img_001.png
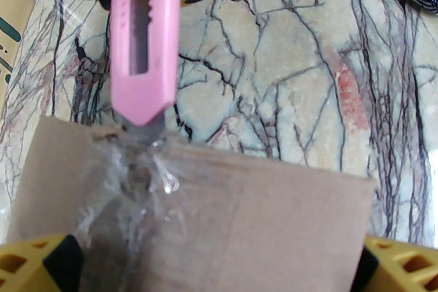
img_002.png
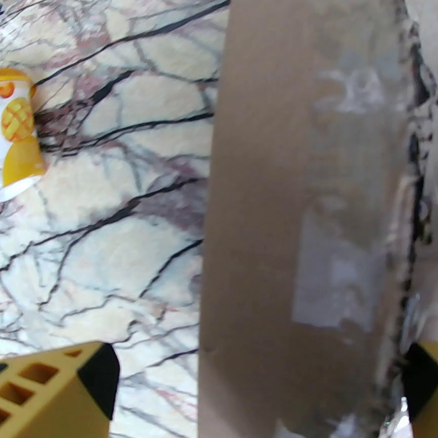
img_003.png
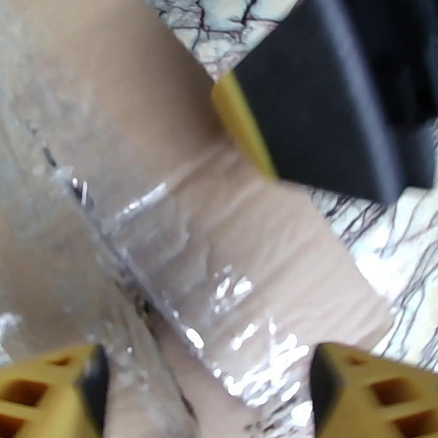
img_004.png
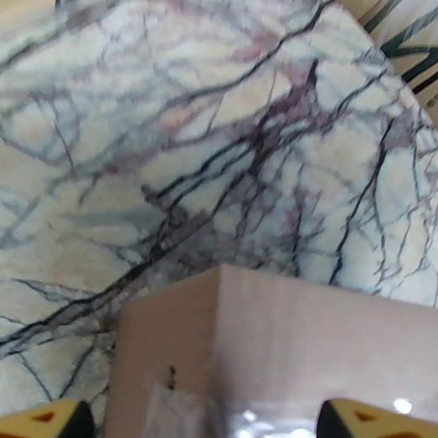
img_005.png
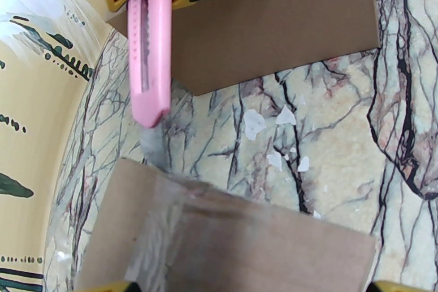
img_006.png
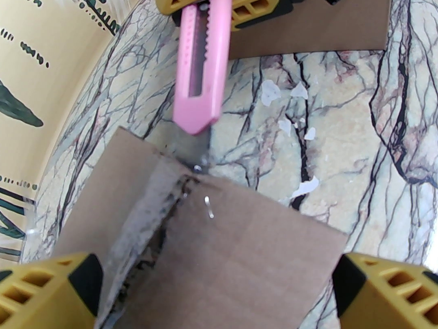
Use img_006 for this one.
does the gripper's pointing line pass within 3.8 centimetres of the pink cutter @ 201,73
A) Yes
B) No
B

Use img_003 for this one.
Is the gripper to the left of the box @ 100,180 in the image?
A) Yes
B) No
B

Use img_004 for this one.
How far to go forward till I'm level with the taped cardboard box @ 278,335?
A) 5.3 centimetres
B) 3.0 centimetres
B

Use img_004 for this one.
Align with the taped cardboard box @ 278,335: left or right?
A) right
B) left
A

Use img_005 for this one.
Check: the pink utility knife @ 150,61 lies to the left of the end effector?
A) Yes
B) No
A

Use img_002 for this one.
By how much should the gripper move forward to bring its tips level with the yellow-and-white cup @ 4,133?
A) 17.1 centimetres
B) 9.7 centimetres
A

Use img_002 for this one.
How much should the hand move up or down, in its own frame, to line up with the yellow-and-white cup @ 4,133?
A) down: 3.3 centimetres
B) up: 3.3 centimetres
B

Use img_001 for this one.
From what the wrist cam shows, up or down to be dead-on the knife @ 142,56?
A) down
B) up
B

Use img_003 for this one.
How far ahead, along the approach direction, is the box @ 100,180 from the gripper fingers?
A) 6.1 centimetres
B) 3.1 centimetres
A

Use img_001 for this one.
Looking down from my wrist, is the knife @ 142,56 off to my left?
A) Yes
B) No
A

